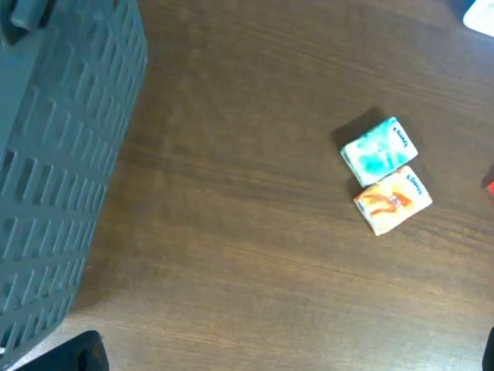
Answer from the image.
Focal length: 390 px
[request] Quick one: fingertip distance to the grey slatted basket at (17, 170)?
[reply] I'd put it at 21.4 centimeters.
